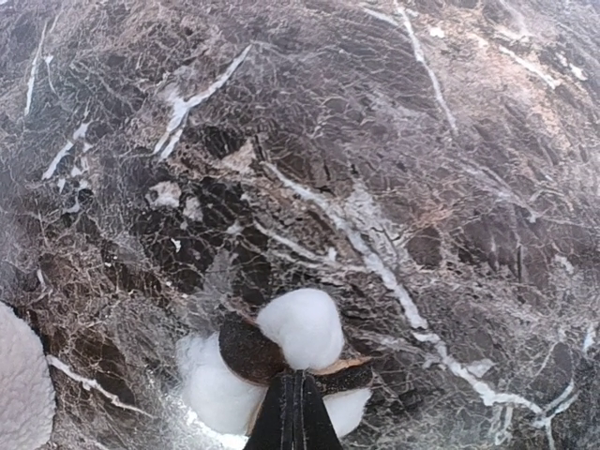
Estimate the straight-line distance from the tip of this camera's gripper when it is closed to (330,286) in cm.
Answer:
4.3

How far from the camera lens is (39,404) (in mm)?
103

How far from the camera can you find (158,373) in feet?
0.389

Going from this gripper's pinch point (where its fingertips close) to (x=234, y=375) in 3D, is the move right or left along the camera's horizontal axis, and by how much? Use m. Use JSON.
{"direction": "left", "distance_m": 0.020}

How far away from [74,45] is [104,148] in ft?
0.299

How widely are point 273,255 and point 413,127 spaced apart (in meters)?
0.083

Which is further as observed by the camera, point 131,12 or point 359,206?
point 131,12

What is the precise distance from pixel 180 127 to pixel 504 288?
0.162m

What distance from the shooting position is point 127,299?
0.406 ft

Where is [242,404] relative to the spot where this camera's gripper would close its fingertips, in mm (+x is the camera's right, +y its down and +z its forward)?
(-17, 10, 6)

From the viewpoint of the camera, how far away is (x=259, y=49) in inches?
5.52

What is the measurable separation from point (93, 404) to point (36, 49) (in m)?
0.230

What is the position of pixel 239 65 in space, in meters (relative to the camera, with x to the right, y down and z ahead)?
(-0.025, -0.077, 0.139)

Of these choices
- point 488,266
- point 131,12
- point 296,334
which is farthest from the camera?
point 131,12

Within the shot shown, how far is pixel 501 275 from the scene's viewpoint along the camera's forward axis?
0.119 meters

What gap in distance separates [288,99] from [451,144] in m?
0.076

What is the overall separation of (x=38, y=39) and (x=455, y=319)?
1.003 feet

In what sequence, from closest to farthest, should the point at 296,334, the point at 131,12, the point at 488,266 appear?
the point at 296,334 < the point at 488,266 < the point at 131,12

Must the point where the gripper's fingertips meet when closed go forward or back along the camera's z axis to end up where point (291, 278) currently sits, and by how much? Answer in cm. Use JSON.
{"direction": "forward", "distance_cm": 2.9}

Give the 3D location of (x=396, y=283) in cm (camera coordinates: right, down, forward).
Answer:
(4.1, 2.3, 12.1)

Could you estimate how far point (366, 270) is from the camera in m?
0.122

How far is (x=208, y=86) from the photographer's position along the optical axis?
0.452ft

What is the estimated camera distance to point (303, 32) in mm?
141

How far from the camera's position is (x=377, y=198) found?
0.415 ft

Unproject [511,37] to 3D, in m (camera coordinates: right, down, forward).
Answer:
(0.132, -0.114, 0.139)

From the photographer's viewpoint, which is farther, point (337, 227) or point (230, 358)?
point (337, 227)
